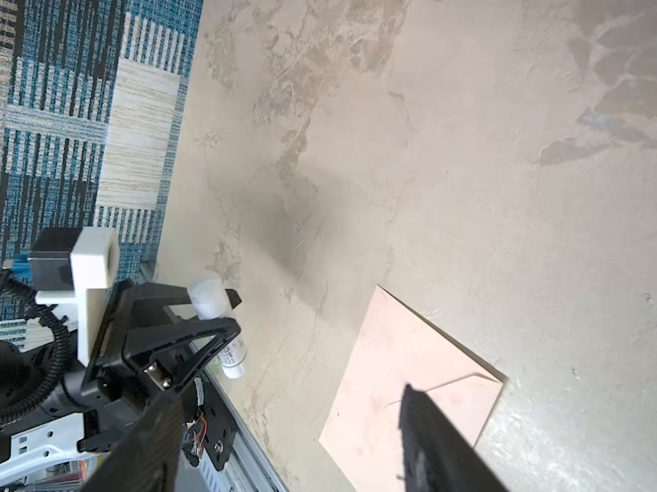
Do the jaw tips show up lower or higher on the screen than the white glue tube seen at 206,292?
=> Lower
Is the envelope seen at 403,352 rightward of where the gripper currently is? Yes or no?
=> Yes
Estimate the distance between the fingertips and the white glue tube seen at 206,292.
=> 7.8 inches
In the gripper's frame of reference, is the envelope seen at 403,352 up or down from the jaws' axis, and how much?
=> Down 5.7 inches
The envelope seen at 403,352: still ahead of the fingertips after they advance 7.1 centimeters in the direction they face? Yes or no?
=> Yes
